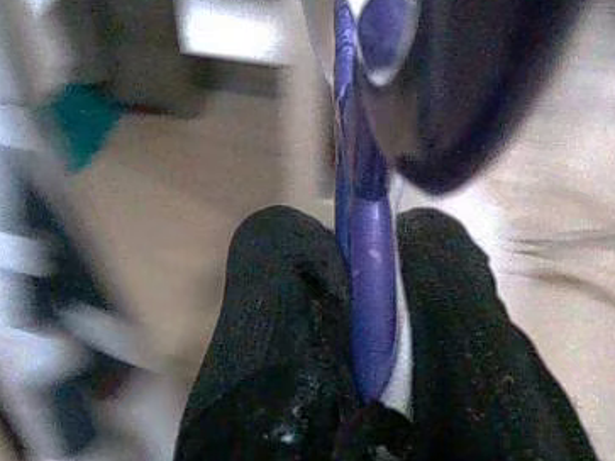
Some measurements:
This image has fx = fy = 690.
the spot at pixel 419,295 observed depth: 7.2cm.
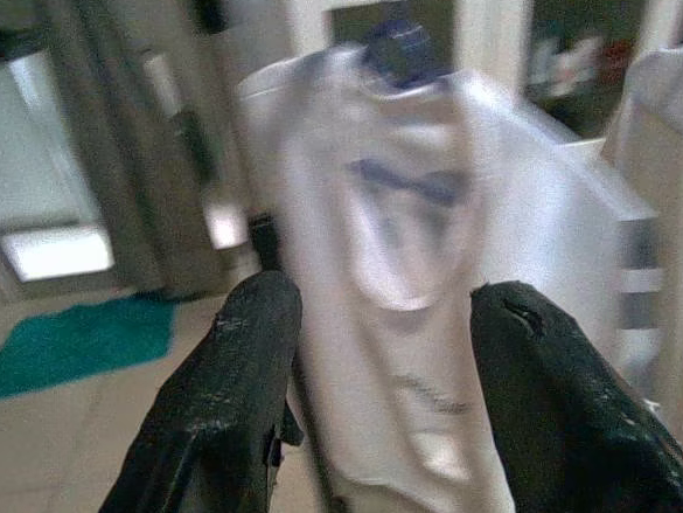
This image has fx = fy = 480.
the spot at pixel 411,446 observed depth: 43.4cm.
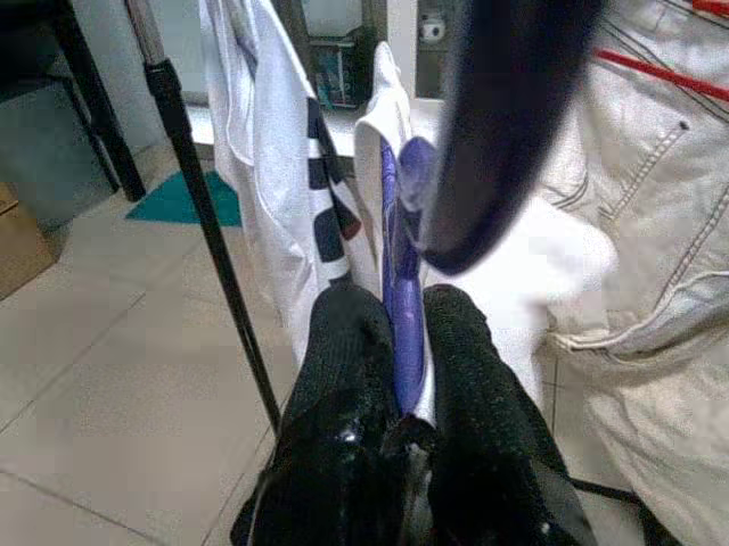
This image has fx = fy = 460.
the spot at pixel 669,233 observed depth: 36.8cm.
